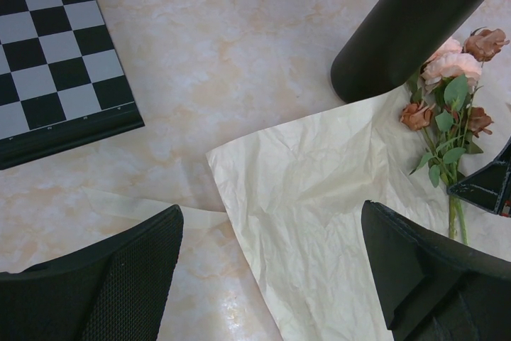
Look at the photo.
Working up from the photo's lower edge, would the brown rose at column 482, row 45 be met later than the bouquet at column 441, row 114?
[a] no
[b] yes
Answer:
b
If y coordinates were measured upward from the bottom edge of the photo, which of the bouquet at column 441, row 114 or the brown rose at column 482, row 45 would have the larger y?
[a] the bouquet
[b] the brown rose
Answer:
b
